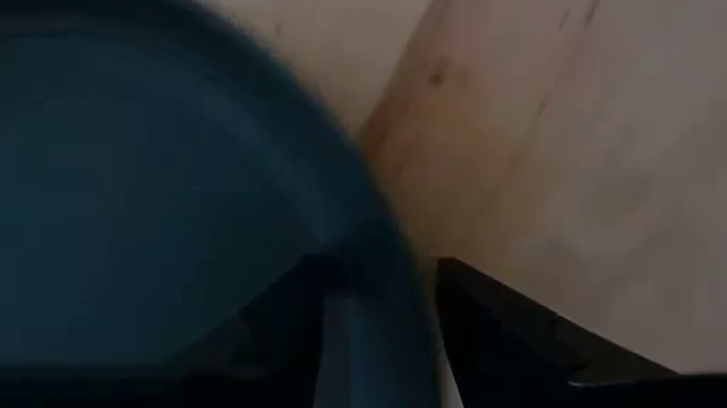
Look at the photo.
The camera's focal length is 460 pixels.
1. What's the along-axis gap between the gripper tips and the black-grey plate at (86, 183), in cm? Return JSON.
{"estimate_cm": 1.8}
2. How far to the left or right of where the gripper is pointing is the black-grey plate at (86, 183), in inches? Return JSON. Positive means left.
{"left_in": 3.1}
